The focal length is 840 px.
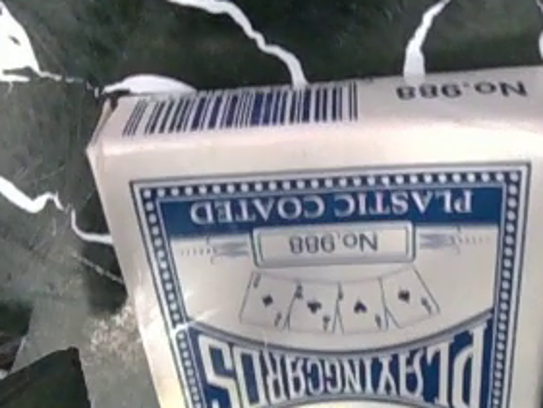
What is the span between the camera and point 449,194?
0.380 ft

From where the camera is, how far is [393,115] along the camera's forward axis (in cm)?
11.4

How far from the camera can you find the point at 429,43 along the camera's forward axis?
0.400 ft

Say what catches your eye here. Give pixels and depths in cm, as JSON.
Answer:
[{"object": "blue-and-white card deck", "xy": [344, 308], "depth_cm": 12.7}]

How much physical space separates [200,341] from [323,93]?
44 millimetres

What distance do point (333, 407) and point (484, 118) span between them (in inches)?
2.24

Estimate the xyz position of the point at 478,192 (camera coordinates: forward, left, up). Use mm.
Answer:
(115, -29, 2)

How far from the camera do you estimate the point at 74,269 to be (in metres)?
0.151

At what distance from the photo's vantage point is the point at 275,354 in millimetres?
134

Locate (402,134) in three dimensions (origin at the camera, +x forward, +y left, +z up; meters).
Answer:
(0.112, -0.018, 0.009)

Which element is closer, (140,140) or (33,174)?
(140,140)

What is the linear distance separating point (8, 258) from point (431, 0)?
85 millimetres

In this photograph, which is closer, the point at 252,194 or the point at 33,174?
the point at 252,194

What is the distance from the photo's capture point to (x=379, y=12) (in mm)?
120

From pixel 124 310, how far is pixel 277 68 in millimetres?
57

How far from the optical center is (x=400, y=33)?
122mm

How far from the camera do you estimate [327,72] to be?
0.126 metres
